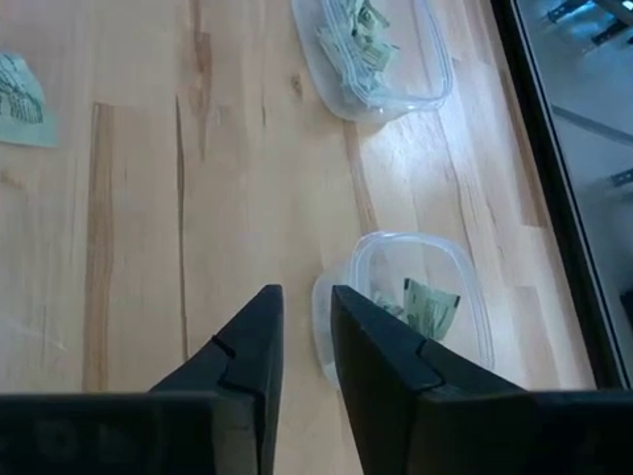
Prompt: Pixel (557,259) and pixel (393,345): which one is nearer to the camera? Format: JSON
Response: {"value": "pixel (393,345)"}

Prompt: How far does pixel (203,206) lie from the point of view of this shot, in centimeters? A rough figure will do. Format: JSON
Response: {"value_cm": 23}

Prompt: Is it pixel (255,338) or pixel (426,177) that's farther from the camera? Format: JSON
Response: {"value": "pixel (426,177)"}

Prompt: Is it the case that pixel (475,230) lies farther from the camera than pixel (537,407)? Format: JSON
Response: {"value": true}

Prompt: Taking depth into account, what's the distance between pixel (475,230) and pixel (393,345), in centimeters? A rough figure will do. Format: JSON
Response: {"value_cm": 30}

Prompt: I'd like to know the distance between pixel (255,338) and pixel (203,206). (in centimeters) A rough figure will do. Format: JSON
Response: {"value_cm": 16}

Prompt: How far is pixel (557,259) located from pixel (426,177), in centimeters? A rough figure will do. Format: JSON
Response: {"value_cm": 16}

